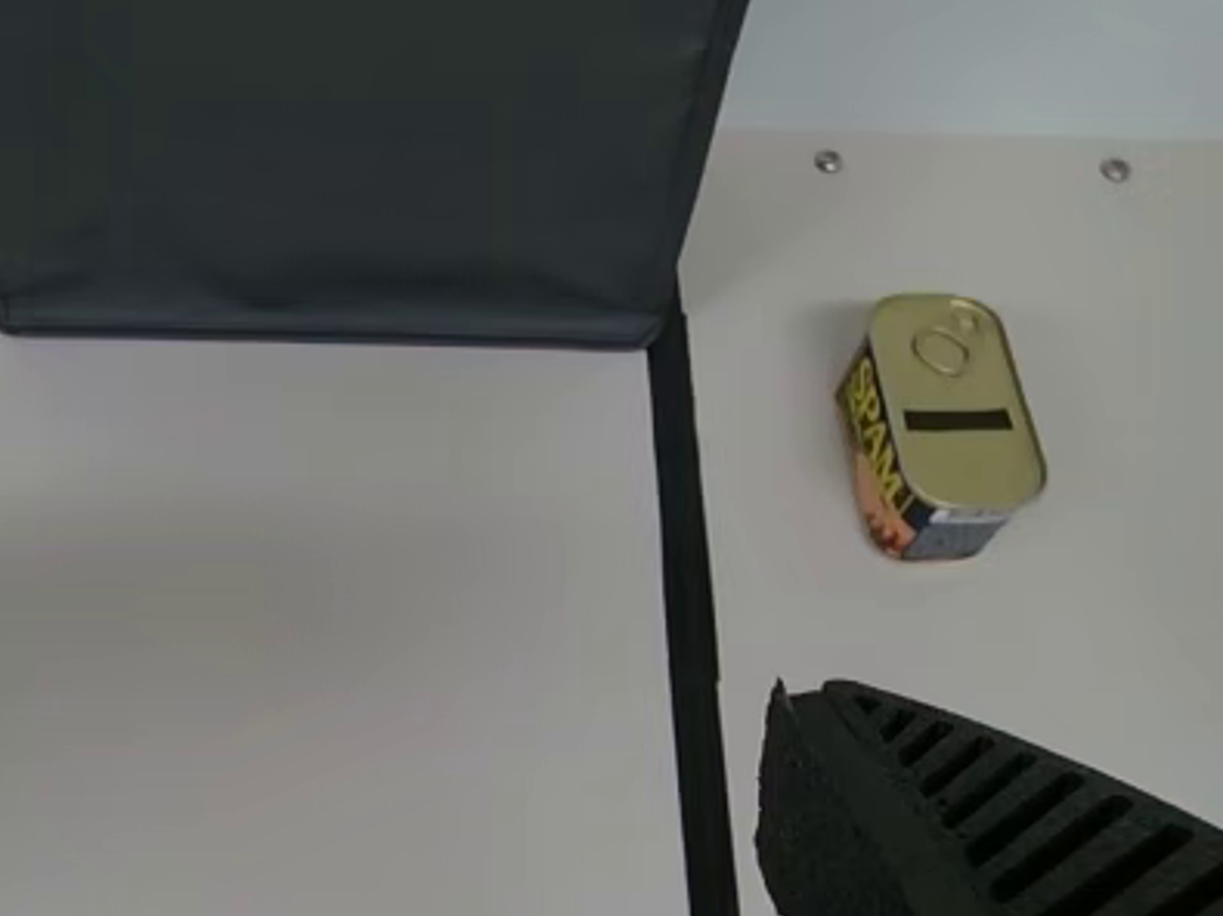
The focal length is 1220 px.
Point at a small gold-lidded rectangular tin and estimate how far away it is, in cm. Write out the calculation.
Pixel: (936, 413)
Edge pixels: (899, 299), (971, 552)
Span in the image = √((971 - 899)² + (552 - 299)²) = 263 px
Physical span ≈ 10.6 cm
Depth = focal length · physical span / span in the image = 1220 · 10.6 / 263 = 49.2 cm
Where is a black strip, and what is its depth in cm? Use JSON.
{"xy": [682, 496], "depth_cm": 50.0}
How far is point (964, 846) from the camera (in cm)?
8.8
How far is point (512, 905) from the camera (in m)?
0.429
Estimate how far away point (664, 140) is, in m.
0.434
